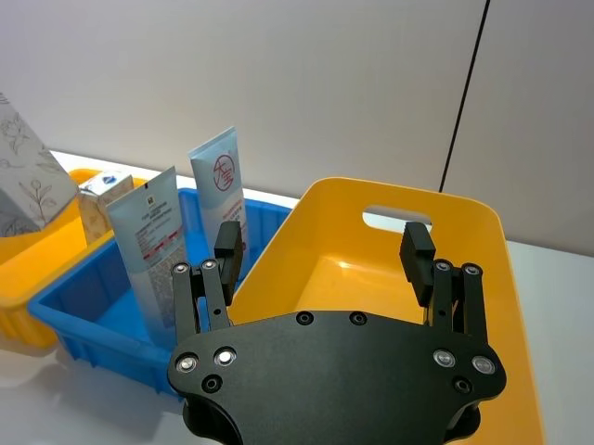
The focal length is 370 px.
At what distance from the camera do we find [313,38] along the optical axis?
47.3 cm

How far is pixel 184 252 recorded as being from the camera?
13.51 inches

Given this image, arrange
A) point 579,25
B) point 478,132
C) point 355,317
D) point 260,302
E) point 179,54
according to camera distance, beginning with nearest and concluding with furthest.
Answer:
point 355,317 → point 260,302 → point 579,25 → point 478,132 → point 179,54

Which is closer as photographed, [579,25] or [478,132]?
[579,25]

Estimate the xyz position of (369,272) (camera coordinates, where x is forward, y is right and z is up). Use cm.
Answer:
(46.6, 9.1, -6.6)

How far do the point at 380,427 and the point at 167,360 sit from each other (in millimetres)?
228

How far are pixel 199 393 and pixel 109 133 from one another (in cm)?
70.0

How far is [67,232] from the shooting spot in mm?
532

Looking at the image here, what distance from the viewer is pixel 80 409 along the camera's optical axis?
1.046ft

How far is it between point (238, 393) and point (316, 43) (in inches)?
18.38

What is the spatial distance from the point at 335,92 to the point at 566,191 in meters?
0.324

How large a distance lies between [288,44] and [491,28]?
0.804 feet

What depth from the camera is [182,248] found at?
338mm

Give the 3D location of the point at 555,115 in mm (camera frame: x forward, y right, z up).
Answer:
(424, 301, 124)

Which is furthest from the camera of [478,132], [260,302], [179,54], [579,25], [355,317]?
[179,54]

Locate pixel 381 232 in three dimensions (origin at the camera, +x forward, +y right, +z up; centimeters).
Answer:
(43.7, 9.9, -1.4)

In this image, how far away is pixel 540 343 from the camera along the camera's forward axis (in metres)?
0.390

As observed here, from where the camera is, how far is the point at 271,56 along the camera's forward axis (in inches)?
19.78

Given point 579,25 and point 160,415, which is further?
point 579,25

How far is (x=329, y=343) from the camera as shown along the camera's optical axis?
0.115 m

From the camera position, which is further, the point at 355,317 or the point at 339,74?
the point at 339,74

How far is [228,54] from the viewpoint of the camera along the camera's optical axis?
0.522 metres

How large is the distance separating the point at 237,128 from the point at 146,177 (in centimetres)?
21.6
